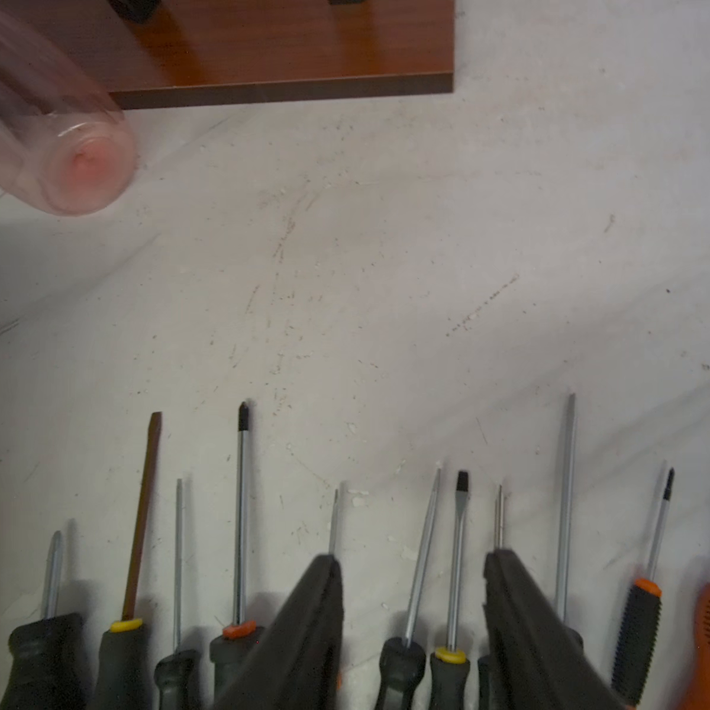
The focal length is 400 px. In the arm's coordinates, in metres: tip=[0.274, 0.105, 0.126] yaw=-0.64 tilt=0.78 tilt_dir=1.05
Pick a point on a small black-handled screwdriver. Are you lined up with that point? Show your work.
Small black-handled screwdriver: at (450, 664)
Going straight down, the gripper lands at: (438, 529)
Gap right in the picture ≈ 0.006 m
Gap up in the picture ≈ -0.049 m
Picture right, in the arm's axes = (cos(yaw), sin(yaw)) = (cos(-0.64), sin(-0.64)) = (0.802, -0.597)
Picture up, in the arm's axes = (-sin(yaw), cos(yaw)) = (0.597, 0.802)
Move = gap right × picture right + gap up × picture up = 0.006 × (0.802, -0.597) + (-0.049) × (0.597, 0.802) = (-0.024, -0.043) m
Target = tip + move = (0.274, 0.105) + (-0.024, -0.043) = (0.250, 0.062) m
Distance to move = √((-0.024)² + (-0.043)²) = 0.049 m
Lined up (within 0.02 m)? 0.049 ≥ 0.02, so no
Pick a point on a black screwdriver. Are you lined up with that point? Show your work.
Black screwdriver: at (44, 684)
Going straight down, the gripper lands at: (438, 529)
Gap right in the picture ≈ -0.179 m
Gap up in the picture ≈ -0.062 m
Picture right, in the arm's axes = (cos(yaw), sin(yaw)) = (cos(-0.64), sin(-0.64)) = (0.802, -0.597)
Picture up, in the arm's axes = (-sin(yaw), cos(yaw)) = (0.597, 0.802)
Move = gap right × picture right + gap up × picture up = -0.179 × (0.802, -0.597) + (-0.062) × (0.597, 0.802) = (-0.181, 0.057) m
Target = tip + move = (0.274, 0.105) + (-0.181, 0.057) = (0.093, 0.162) m
Distance to move = √((-0.181)² + 0.057²) = 0.190 m
Lined up (within 0.02 m)? 0.190 ≥ 0.02, so no
